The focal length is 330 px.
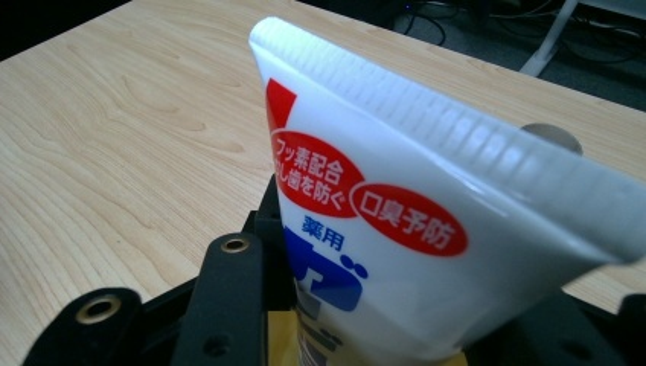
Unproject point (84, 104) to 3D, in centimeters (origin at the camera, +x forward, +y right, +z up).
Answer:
(33.5, -24.2, 8.0)

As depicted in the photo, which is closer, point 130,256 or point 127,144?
point 130,256

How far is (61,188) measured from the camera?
271 mm

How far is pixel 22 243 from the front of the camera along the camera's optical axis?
24.1 cm

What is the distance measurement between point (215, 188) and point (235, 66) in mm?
166

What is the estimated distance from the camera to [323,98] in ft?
0.176

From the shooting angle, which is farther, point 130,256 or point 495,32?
point 495,32

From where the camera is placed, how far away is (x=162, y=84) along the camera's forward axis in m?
0.349

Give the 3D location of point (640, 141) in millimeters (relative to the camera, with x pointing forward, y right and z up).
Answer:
(272, 263, 34)

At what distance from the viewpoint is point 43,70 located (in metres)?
0.375

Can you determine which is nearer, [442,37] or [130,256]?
[130,256]

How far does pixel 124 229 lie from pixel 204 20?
307 mm

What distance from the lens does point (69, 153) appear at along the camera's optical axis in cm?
29.4

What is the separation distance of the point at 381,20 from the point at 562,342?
1.678 metres

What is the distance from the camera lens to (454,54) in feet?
1.169

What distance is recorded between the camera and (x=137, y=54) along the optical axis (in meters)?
0.387

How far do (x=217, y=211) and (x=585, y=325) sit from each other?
0.750ft

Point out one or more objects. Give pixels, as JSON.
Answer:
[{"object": "white toothpaste tube", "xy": [396, 221]}]
